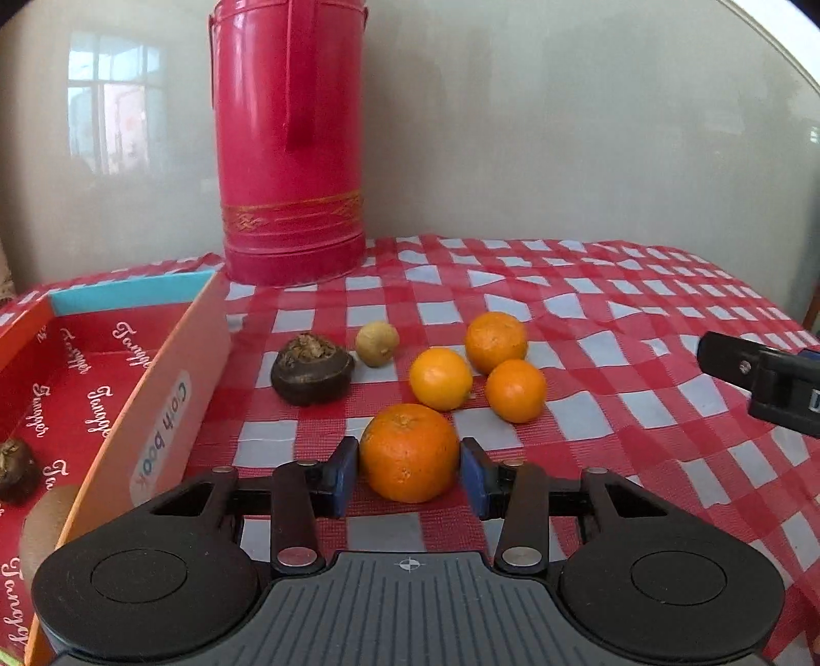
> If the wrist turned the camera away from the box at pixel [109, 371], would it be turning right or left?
Right.
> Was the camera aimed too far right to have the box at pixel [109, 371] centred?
Yes.
